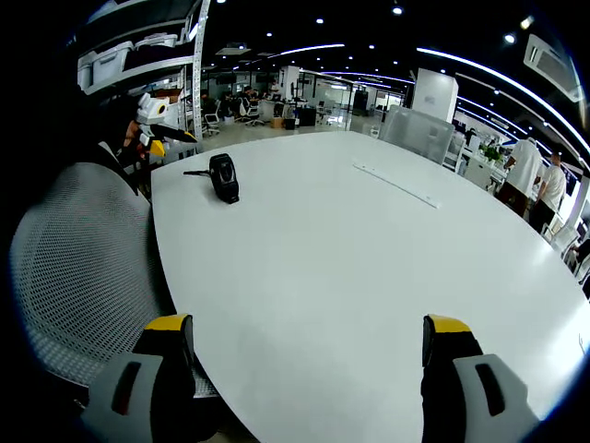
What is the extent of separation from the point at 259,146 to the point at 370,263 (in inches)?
25.24

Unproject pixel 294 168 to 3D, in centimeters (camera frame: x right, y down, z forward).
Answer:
(-2.2, -17.0, 55.2)

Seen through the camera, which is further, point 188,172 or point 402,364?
point 188,172

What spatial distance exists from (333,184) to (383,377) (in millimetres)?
433

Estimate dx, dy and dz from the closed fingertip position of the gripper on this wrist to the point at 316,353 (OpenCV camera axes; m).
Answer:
(0.011, 0.073, 0.052)

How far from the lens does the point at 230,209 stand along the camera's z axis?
0.37m

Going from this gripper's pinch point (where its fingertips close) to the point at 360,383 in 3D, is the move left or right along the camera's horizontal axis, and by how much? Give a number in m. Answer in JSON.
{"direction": "right", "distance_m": 0.057}

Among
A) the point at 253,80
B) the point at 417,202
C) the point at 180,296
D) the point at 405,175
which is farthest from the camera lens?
the point at 253,80

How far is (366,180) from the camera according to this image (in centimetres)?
52.8

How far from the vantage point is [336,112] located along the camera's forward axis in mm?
5164

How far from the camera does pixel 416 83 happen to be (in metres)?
3.45

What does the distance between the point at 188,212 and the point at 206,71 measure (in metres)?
6.46

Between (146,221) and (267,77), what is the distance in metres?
6.81

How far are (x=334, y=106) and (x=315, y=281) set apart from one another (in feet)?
20.66

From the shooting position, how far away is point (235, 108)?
14.749ft

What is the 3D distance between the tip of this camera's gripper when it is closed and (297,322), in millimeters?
94

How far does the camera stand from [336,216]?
0.38m

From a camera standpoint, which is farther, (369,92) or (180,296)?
(369,92)

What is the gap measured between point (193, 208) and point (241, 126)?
16.383 feet

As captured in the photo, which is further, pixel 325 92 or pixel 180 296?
pixel 325 92

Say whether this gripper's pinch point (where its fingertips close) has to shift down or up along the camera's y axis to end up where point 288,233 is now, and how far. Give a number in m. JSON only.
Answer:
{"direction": "up", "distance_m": 0.051}

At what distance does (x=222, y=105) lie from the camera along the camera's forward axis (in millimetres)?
4425

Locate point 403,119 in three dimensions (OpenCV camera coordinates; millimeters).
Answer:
(651, -691, 1002)

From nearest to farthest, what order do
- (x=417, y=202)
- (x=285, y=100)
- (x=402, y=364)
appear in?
(x=402, y=364) → (x=417, y=202) → (x=285, y=100)

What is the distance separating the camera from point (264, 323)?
201mm

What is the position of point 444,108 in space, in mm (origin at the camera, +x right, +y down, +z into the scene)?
(3539, -2938, 3211)

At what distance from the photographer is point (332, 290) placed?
0.801ft
